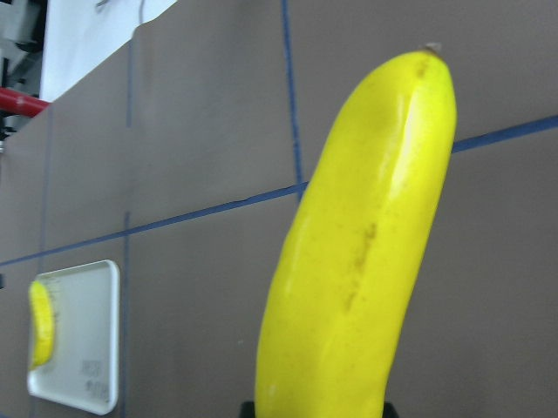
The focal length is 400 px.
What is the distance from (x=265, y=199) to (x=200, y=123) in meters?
0.196

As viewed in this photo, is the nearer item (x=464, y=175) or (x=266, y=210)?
(x=464, y=175)

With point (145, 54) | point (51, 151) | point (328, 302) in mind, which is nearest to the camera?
point (328, 302)

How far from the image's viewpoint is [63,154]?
0.975m

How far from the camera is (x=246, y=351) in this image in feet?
1.662

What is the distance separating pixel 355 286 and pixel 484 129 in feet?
1.015

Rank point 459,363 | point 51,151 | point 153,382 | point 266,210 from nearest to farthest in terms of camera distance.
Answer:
1. point 459,363
2. point 266,210
3. point 153,382
4. point 51,151

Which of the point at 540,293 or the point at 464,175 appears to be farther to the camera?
the point at 464,175

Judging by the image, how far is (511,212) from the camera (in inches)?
13.26

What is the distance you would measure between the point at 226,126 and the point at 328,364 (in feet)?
1.693

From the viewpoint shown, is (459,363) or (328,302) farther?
(459,363)

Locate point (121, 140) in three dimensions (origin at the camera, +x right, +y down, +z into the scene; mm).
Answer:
(-312, -132, 795)

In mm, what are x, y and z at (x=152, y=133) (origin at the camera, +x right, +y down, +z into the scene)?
(-229, -133, 723)

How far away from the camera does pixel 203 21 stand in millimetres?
665

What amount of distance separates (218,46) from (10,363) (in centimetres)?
97.0

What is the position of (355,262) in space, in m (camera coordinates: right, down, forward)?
(0.021, 0.015, 0.113)

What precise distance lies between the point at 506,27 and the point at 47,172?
1042 millimetres

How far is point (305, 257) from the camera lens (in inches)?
4.76

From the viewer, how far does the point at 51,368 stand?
2.813 feet

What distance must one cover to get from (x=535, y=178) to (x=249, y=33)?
1.404 ft

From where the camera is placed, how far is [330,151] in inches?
5.18

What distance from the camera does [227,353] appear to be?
20.77 inches

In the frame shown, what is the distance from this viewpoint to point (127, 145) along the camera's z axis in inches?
30.45
